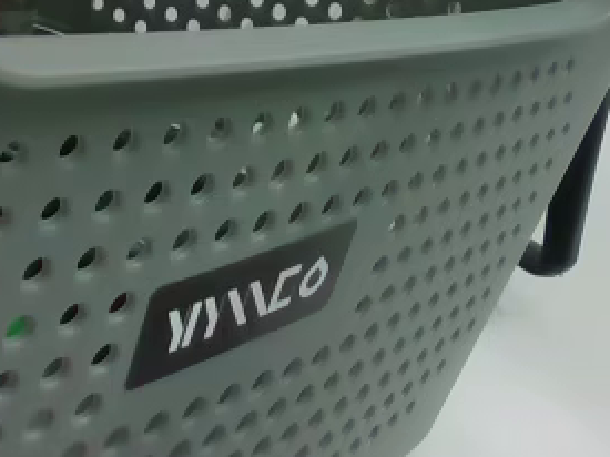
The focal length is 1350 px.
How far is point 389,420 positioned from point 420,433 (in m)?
0.039

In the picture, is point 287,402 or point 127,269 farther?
point 287,402

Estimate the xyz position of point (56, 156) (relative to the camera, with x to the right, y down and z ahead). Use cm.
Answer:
(-3.4, -1.0, 18.4)

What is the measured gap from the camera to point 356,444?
339 mm

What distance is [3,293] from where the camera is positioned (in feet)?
0.630

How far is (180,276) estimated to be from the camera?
22.3 cm

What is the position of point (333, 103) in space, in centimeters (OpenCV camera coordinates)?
(0.5, -2.1, 23.0)

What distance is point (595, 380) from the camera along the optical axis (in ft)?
1.620

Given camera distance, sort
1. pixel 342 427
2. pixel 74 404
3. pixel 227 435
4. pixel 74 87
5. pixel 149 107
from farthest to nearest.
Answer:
pixel 342 427 > pixel 227 435 > pixel 74 404 > pixel 149 107 > pixel 74 87

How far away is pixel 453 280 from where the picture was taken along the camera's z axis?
333 millimetres

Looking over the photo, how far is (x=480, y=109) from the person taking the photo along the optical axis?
28.3 cm

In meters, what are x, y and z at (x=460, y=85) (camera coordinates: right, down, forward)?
(0.031, -0.028, 0.266)

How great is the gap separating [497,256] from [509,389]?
12.5 cm

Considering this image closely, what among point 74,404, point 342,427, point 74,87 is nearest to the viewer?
point 74,87

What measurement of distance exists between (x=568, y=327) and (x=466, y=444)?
11.3cm

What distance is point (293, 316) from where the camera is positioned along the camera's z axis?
263 mm

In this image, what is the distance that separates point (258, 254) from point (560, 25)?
0.273 ft

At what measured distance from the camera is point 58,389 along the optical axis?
0.215 meters

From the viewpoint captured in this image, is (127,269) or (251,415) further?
(251,415)

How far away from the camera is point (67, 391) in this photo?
217mm

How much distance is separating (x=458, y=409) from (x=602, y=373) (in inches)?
3.22

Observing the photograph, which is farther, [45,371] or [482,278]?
[482,278]

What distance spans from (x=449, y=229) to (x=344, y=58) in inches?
4.10
